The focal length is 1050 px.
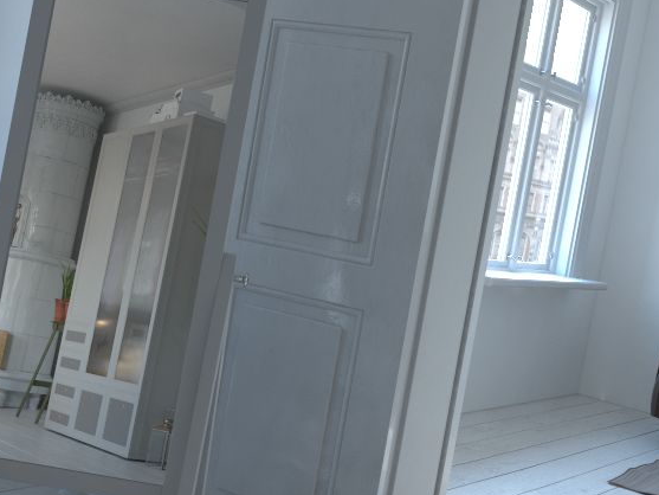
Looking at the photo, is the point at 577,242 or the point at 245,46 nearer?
the point at 245,46

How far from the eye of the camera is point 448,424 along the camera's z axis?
295cm

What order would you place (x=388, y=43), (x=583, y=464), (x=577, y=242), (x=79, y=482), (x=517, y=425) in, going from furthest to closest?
(x=577, y=242) → (x=517, y=425) → (x=583, y=464) → (x=388, y=43) → (x=79, y=482)

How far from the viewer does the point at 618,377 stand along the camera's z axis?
21.3 feet

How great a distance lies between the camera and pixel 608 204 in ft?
21.4

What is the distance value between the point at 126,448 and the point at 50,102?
0.75 m

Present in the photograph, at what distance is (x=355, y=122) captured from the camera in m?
2.72

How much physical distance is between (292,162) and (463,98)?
0.48 meters

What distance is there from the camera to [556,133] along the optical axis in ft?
19.5

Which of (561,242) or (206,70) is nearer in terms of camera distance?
(206,70)

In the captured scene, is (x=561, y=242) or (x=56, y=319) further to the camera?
(x=561, y=242)

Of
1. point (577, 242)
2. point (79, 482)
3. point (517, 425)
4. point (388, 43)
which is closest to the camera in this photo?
point (79, 482)

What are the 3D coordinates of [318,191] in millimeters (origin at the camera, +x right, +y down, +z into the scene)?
(-28, -148, 2769)

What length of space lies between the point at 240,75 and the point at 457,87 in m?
0.68

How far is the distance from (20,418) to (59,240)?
380mm

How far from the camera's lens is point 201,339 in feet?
7.24

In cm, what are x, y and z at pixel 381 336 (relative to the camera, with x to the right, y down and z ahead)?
(13, 23, 268)

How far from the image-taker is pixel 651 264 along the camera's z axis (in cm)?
640

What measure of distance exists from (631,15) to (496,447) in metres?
2.94

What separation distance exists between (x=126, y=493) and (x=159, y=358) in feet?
0.95

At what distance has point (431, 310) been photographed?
2734mm

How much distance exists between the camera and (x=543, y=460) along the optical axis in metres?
4.71

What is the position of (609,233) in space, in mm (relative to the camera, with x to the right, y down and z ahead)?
(1765, -86, 6567)
